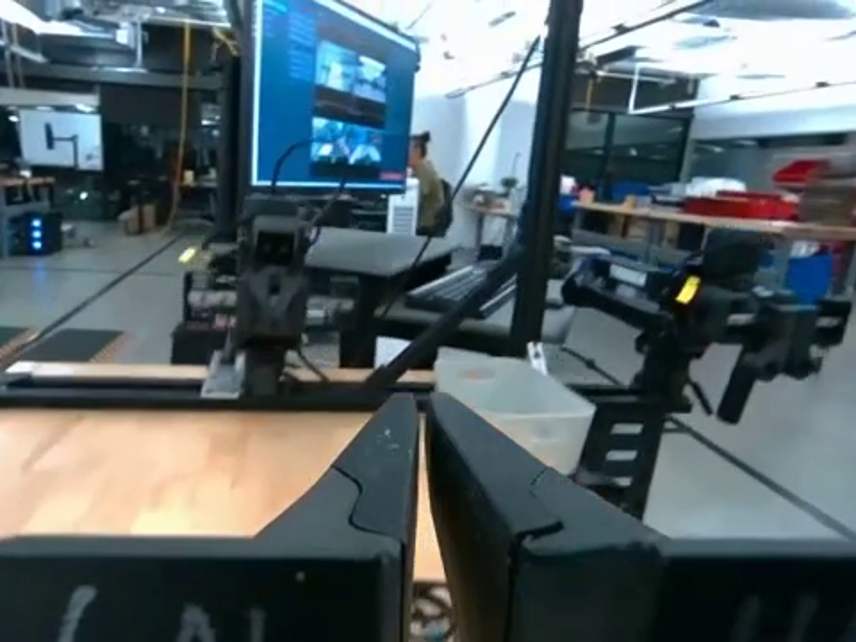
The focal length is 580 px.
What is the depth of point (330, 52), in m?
1.236
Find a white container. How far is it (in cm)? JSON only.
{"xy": [546, 418], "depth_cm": 62.2}
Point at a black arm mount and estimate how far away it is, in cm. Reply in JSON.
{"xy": [692, 305], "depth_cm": 77.7}
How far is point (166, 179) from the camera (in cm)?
553.7
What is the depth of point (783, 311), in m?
0.696
